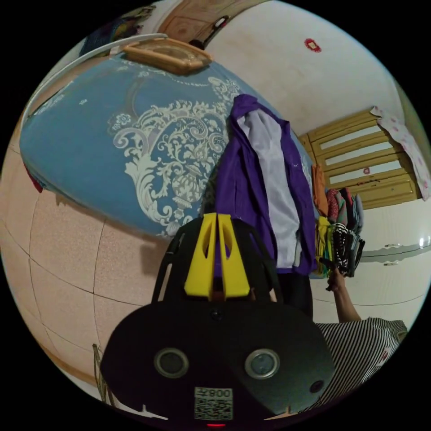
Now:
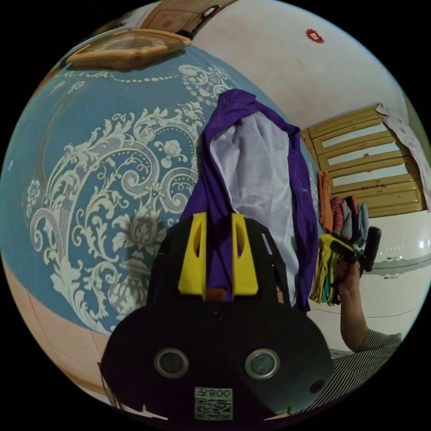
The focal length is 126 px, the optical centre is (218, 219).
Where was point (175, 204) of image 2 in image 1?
[216, 148]
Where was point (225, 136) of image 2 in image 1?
[240, 123]
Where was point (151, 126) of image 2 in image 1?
[201, 110]
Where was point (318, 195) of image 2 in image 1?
[312, 182]
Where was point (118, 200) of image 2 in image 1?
[188, 137]
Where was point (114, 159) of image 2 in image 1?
[185, 120]
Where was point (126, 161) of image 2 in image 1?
[191, 123]
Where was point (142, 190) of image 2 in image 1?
[200, 137]
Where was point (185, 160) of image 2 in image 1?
[220, 130]
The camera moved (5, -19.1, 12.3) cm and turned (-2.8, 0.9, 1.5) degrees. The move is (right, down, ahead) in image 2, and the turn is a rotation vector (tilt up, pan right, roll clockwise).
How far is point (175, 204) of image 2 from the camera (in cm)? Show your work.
In image 1: (216, 148)
Lens distortion: too large to triangulate
Depth: about 18.6 cm
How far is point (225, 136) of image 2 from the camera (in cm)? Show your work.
In image 1: (240, 123)
Lens distortion: too large to triangulate
Depth: about 24.7 cm
